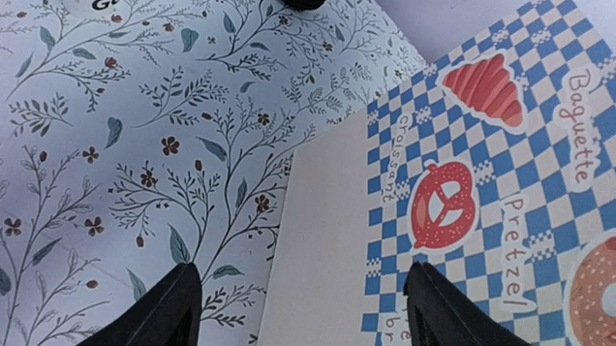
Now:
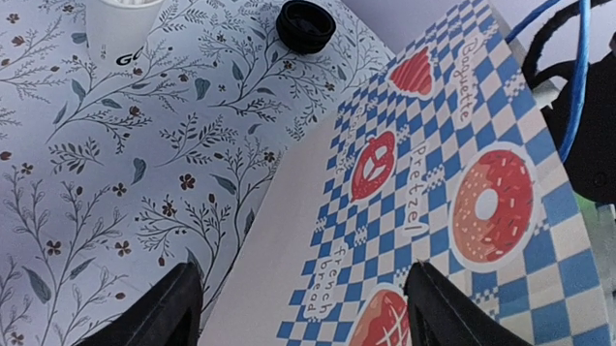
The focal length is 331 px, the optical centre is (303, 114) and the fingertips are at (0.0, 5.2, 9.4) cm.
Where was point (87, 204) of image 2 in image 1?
[52, 172]
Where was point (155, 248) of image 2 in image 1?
[132, 225]
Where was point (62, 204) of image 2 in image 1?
[23, 172]
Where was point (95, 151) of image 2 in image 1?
[63, 109]
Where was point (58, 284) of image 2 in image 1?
[19, 271]
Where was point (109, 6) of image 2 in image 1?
out of view
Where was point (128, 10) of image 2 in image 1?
out of view
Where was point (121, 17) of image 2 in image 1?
out of view
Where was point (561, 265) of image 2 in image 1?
out of view
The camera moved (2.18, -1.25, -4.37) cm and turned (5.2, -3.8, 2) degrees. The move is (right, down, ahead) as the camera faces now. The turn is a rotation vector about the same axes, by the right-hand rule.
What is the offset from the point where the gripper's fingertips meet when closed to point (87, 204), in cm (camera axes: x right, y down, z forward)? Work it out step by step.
Same point in image 1: (52, 172)
Lens distortion: too large to triangulate
Depth: about 24.1 cm
Right of the camera: about -18.9 cm
Down from the camera: about 7.8 cm
Offset = (right, down, depth) - fingertips = (-18.9, 7.8, 24.1) - (0.0, 5.2, 9.4) = (-18.9, 2.6, 14.7) cm
Between the fingers? no
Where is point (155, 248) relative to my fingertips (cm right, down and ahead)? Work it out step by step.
Same point in image 1: (132, 225)
Lens distortion: too large to triangulate
Depth: about 25.5 cm
Right of the camera: about -13.0 cm
Down from the camera: about 11.8 cm
Offset = (right, down, depth) - fingertips = (-13.0, 11.8, 25.5) - (0.0, 5.2, 9.4) = (-13.0, 6.6, 16.1) cm
Between the fingers? no
